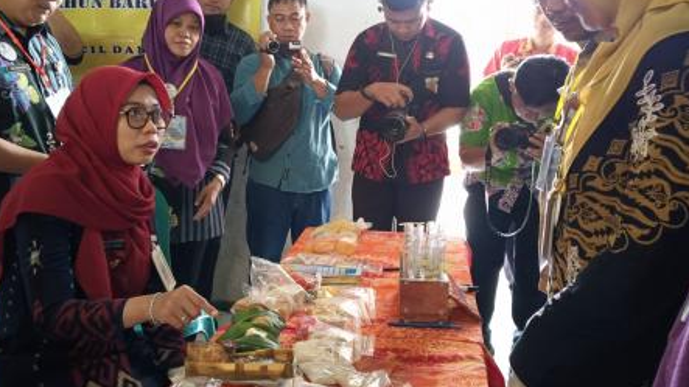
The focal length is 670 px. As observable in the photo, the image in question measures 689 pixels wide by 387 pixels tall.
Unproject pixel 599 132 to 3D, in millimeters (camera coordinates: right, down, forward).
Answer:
(356, -85, 926)

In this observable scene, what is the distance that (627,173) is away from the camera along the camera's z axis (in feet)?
2.91

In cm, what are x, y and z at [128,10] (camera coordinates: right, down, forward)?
(-101, -86, 310)

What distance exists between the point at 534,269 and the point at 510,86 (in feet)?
2.25

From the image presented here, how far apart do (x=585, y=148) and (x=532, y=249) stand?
1.52 metres

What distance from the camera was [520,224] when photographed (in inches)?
94.1

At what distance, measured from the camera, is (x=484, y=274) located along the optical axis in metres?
2.61

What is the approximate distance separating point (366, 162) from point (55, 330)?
1469 millimetres

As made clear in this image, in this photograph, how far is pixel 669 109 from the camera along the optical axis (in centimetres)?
83

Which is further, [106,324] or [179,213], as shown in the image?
[179,213]

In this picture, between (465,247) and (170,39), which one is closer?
(465,247)

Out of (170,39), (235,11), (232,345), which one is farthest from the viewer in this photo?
(235,11)

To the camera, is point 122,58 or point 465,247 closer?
point 465,247

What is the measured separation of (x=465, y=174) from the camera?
2594 millimetres

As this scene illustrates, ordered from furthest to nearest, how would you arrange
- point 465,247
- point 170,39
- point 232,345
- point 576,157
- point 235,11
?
1. point 235,11
2. point 170,39
3. point 465,247
4. point 232,345
5. point 576,157

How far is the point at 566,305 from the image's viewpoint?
90cm

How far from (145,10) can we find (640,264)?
2.78 meters

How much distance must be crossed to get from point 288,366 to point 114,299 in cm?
43

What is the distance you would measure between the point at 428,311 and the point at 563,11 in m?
0.64

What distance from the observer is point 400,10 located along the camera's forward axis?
2.28 meters

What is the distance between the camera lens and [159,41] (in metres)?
2.43

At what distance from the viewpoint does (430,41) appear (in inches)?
96.2

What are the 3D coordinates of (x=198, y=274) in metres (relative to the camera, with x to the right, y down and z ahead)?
(-0.58, 0.32, 2.64)
